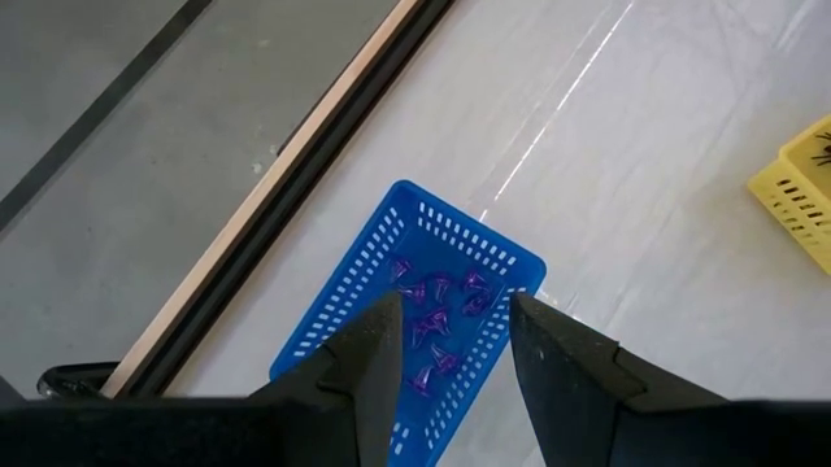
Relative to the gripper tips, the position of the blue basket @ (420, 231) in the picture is higher.
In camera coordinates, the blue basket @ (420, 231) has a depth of 12.6 inches.
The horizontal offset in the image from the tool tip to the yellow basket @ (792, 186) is 9.3 inches to the right.
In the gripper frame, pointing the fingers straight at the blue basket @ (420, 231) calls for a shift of 0.4 inches to the left and 1.9 inches down.
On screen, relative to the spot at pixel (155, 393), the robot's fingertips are higher.
